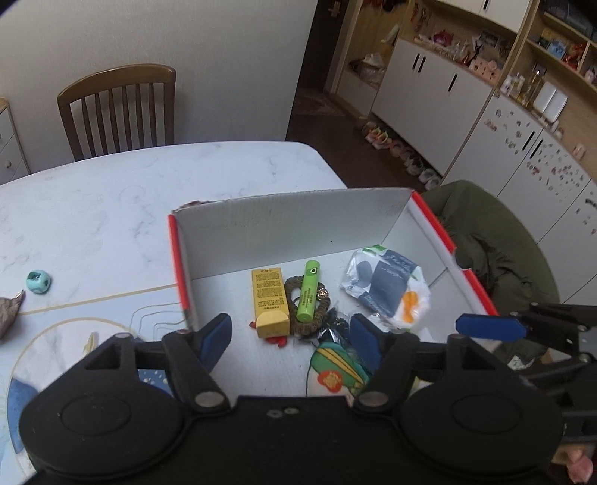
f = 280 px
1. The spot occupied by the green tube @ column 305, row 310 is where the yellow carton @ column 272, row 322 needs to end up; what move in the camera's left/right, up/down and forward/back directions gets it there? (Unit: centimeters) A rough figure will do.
3 cm to the right, 0 cm up, 3 cm forward
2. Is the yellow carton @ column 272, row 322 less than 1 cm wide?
No
